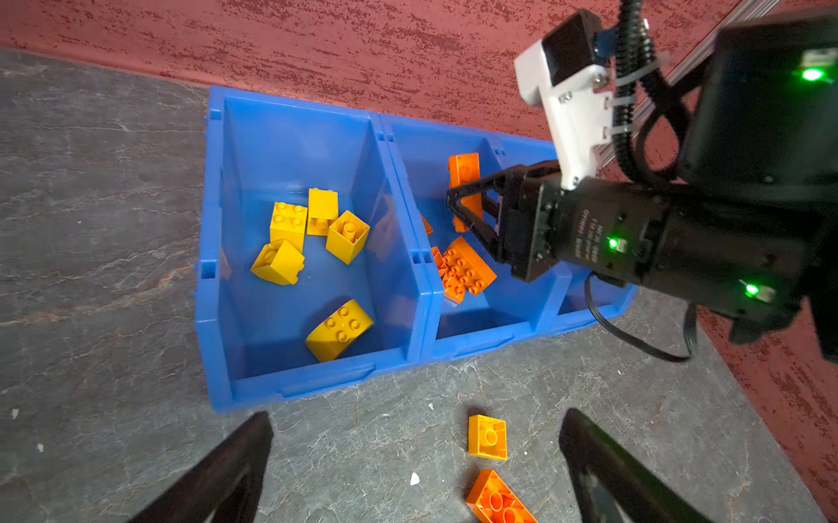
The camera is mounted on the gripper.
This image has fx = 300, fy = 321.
Q1. In top-left-origin pixel coordinates, is the y of the yellow lego at (347,324) minus the y of the orange lego at (496,505) positive or negative?
A1. negative

Q2. Would pushing the orange lego at (496,505) away from the yellow lego at (347,324) send it rightward in this image?
A2. yes

Q3. Reading the image from its right edge, does the orange lego at (496,505) come later than the yellow brick at (289,215)?
A3. no

Q4. If you were aiming the camera, would you swing it right or left to put the yellow brick at (289,215) dead centre?
A4. left

Q5. In pixel coordinates where y counts downward from the top row, which of the orange lego at (496,505) or the yellow lego at (347,324) has the larger y value?
A5. the orange lego

